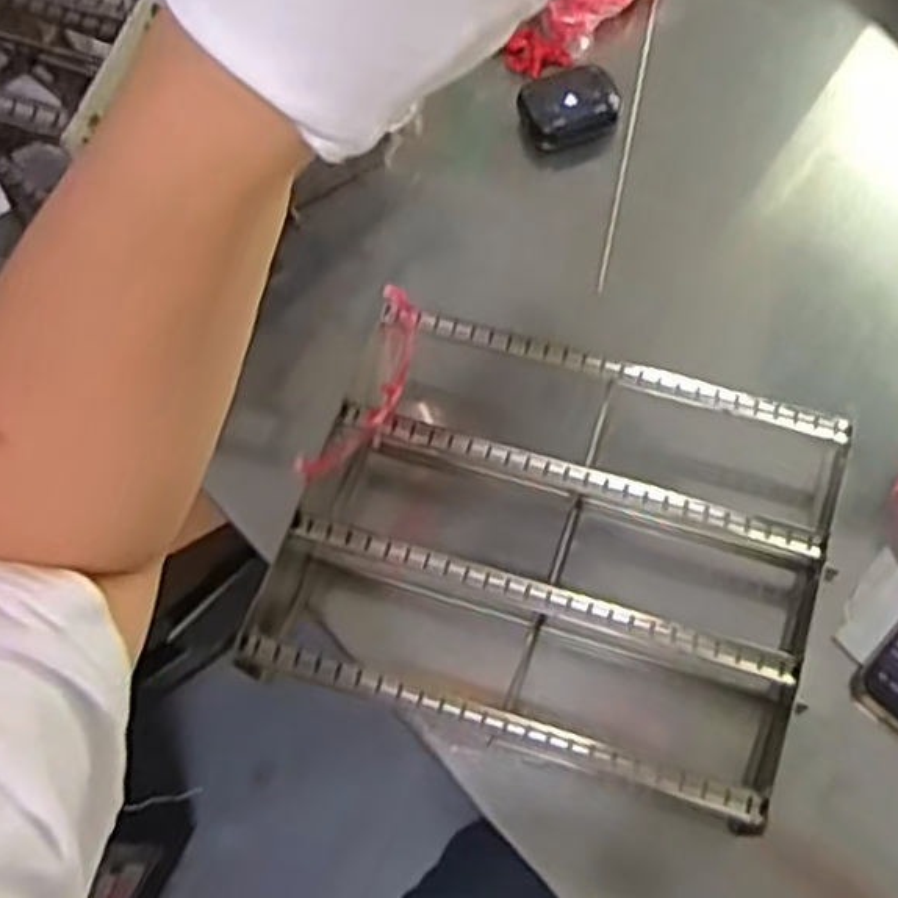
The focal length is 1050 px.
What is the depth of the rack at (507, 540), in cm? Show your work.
Edges: (307, 490), (806, 656)
True span ~ 32.2 cm
Span in the image = sqrt((806 - 307)**2 + (656 - 490)**2) = 526 px
Distance = focal length * true span / span in the image = 1050 * 32.2 / 526 = 64.3 cm
